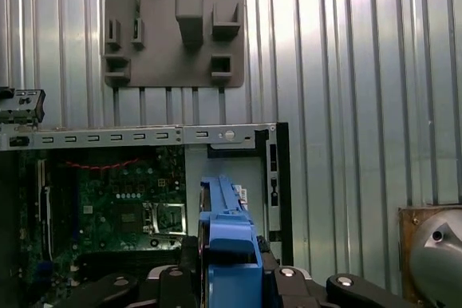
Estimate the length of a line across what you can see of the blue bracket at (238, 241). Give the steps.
Real size ≈ 1.9 cm
Edges: (208, 245), (256, 240)
Size in pixels = √((256 - 208)² + (245 - 240)²) = 48 px
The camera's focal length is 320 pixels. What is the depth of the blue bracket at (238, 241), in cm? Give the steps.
Distance = focal length · real size / size in pixels = 320 · 1.9 / 48 = 12.7 cm
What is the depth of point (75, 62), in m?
0.47
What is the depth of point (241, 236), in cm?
12.2
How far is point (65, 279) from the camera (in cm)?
44.6
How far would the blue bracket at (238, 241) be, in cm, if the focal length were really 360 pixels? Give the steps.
Distance = focal length · real size / size in pixels = 360 · 1.9 / 48 = 14.2 cm
